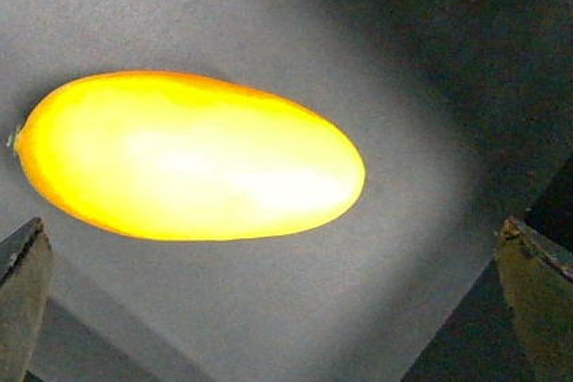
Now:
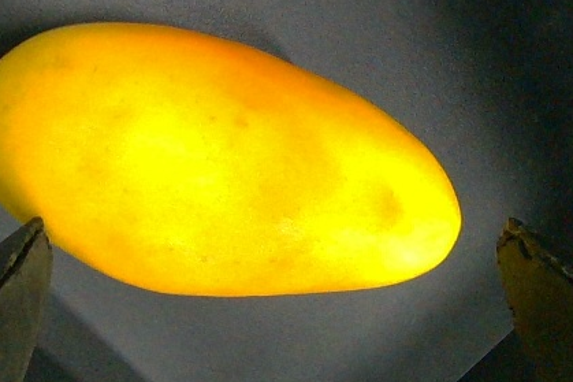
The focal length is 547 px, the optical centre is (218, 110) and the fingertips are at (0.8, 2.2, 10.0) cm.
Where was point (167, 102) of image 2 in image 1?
[140, 114]
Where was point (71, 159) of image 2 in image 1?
[89, 164]
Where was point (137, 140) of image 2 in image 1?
[129, 145]
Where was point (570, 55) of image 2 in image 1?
[458, 47]
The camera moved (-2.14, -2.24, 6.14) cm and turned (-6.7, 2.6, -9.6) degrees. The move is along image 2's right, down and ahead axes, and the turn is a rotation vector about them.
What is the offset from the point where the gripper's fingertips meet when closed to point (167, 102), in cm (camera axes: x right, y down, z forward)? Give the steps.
In image 1: (140, 114)
Lens distortion: small
Without the rotation = (140, 114) rotated by (6.7, -2.6, 9.6) degrees = (120, 34)
Disparity in y = 34 - 102 = -68 px
Pixels from centre = 34 - 110 = -76 px
Depth = (focal length × move down - pixels from centre × move ahead) / disparity = (547 × (-2.24) - (-76) × 6.14) / (-68) = (-1225.28 - (-466.64)) / (-68) = -758.64 / (-68) = 11.2 cm
Right of the camera = (x - centre x) × depth / focal length = (167 - 218) × 11.2 / 547 = -1.0 cm
Down from the camera = (y - centre y) × depth / focal length = (102 - 110) × 11.2 / 547 = -0.2 cm
From the fingertips = (right, down, depth) - fingertips = (-1.0, -0.2, 11.2) - (0.8, 2.2, 10.0) = (-1.8, -2.4, 1.2) cm
Between the fingers? no
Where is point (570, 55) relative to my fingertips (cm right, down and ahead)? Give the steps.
In image 1: (458, 47)
Lens distortion: small
Without the rotation = (458, 47) rotated by (6.7, -2.6, 9.6) degrees = (445, 22)
Disparity in x = 445 - 570 = -125 px
Pixels from centre = 445 - 218 = 227 px
Depth = (focal length × move right - pixels from centre × move ahead) / disparity = (547 × (-2.14) - 227 × 6.14) / (-125) = (-1170.58 - 1393.78) / (-125) = -2564.36 / (-125) = 20.5 cm
Right of the camera ≈ 13.4 cm
Down from the camera ≈ -2.1 cm
From the fingertips = (right, down, depth) - fingertips = (13.4, -2.1, 20.5) - (0.8, 2.2, 10.0) = (12.6, -4.3, 10.5) cm
Between the fingers? no
